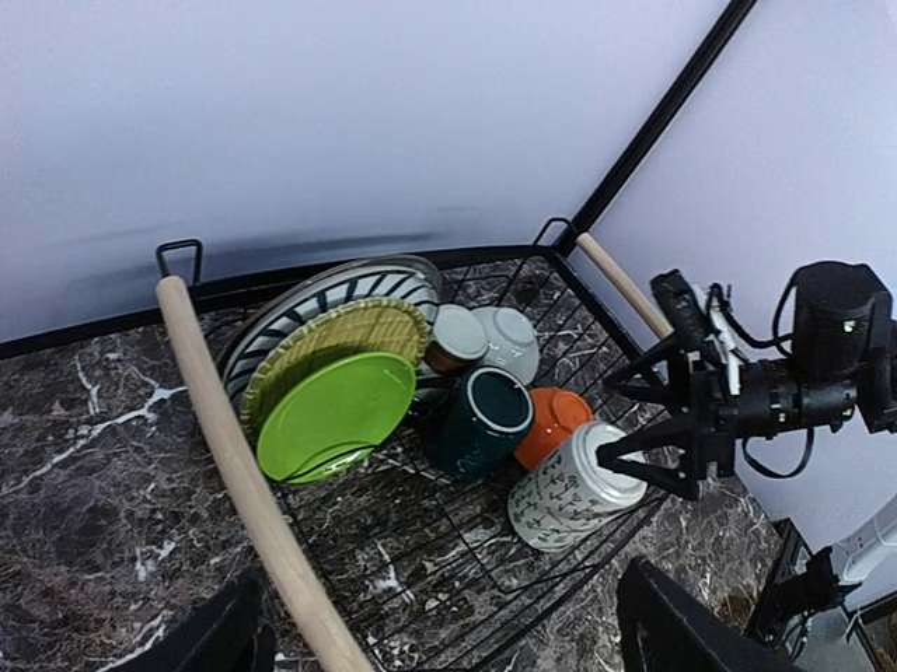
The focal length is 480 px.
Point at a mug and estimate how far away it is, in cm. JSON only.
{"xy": [491, 416], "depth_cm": 41.5}
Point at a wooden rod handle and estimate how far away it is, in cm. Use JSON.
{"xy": [290, 573], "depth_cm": 17.9}
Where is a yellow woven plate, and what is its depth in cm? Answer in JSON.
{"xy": [366, 325], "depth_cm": 37.6}
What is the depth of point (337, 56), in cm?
37.2
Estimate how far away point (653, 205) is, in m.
0.83
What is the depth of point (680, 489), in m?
0.29
